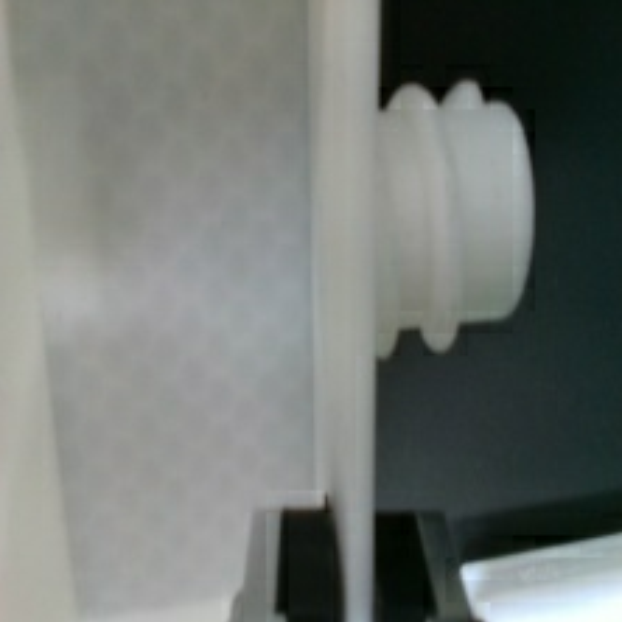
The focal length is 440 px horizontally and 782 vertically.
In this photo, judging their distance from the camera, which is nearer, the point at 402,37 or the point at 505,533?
the point at 402,37

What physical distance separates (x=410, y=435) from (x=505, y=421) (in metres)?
0.026

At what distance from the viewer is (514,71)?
0.331ft

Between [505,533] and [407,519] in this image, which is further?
[505,533]

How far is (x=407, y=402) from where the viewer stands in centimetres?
11.1

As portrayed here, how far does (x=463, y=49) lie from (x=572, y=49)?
0.027 meters

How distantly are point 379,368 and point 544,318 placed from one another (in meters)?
0.044

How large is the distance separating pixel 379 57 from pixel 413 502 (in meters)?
0.064

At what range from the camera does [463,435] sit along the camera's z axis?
4.52 inches

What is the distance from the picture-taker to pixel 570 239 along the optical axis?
0.362 ft

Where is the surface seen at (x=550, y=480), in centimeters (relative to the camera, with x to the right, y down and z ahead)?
(6.5, 2.6, 12.1)

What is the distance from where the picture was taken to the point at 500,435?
116mm

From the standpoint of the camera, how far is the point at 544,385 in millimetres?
116

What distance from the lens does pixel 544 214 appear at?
0.108 meters

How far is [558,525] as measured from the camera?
0.124 m

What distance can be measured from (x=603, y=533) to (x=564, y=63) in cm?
7.7

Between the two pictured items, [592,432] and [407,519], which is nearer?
[407,519]

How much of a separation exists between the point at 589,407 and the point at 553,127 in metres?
0.045

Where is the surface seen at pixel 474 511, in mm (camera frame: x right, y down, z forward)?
(44, 30, 119)

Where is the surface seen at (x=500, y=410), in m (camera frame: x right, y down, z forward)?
(0.049, 0.015, 0.115)

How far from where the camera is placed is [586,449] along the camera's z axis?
0.397 ft
